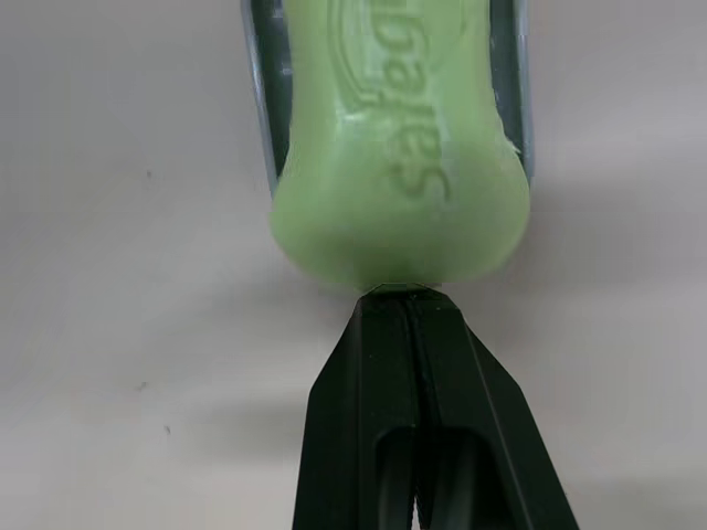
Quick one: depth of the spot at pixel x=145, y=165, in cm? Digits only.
10

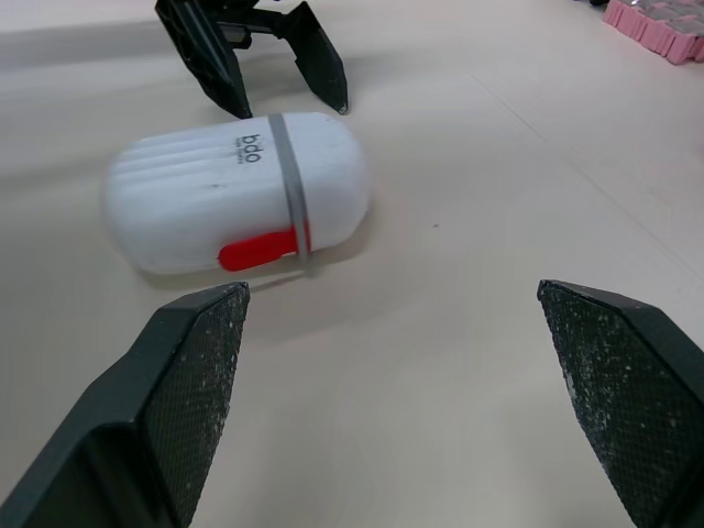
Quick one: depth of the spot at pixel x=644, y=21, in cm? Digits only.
35

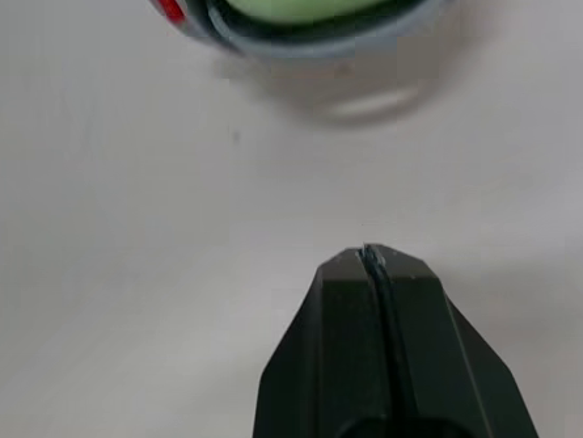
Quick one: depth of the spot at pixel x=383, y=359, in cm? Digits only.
6

